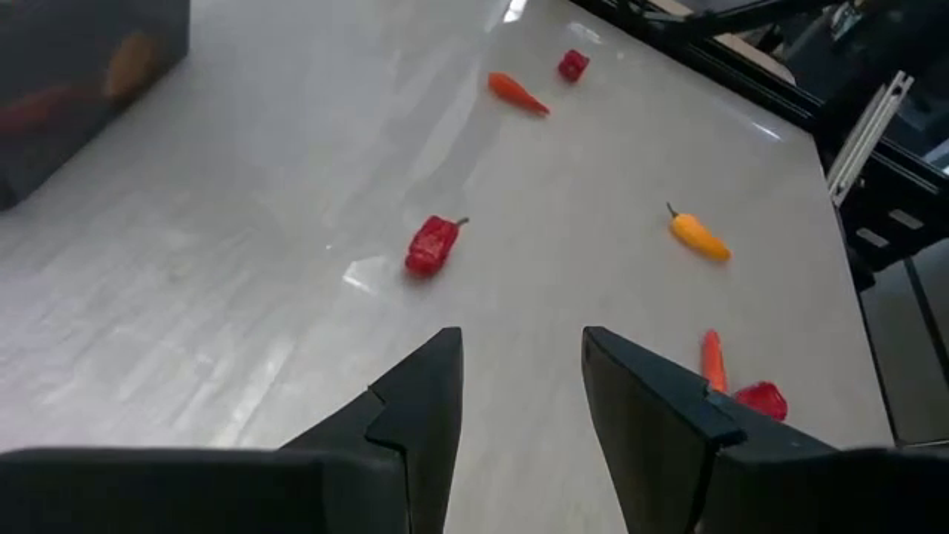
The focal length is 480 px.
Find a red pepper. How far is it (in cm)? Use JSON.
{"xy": [430, 246], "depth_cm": 26.9}
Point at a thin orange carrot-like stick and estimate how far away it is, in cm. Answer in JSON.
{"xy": [713, 361], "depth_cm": 31.4}
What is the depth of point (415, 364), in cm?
8.6
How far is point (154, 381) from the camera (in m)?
0.205
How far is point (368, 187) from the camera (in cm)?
30.2
